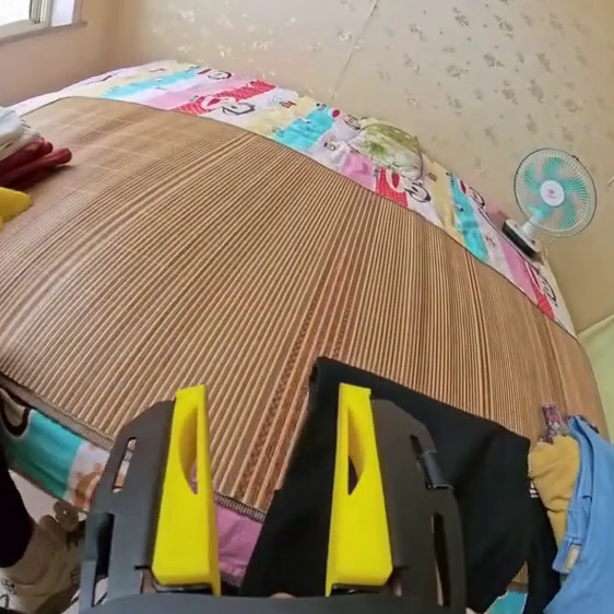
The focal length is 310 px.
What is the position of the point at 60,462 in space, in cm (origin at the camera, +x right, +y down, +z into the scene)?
(-22.2, 12.6, 19.3)

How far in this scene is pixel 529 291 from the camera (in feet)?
2.88

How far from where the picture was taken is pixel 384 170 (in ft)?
3.18

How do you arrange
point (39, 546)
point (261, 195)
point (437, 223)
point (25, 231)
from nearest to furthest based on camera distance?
point (39, 546), point (25, 231), point (261, 195), point (437, 223)

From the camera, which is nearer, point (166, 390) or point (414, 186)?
point (166, 390)

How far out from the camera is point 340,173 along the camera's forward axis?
31.42 inches

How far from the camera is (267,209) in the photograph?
0.55 metres

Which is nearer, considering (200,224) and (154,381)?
(154,381)

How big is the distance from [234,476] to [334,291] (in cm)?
30.2

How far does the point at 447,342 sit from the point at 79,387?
530 millimetres

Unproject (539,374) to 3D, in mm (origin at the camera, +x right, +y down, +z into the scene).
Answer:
(543, 116, 598)

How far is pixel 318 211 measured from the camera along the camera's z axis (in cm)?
60.8

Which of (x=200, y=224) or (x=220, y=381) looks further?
(x=200, y=224)

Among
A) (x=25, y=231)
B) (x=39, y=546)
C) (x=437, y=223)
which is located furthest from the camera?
(x=437, y=223)

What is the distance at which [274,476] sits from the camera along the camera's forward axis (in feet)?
0.84

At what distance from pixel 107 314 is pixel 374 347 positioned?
1.107ft

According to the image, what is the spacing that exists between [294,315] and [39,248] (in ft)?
1.20

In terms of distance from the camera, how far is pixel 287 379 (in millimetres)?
331

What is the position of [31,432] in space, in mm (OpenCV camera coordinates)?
(-258, 98, 195)

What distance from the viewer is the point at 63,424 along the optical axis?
20.7 cm

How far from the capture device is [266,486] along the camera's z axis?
24.5 cm

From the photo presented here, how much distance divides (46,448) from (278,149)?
0.80 metres

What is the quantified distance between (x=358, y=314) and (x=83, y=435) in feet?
1.23
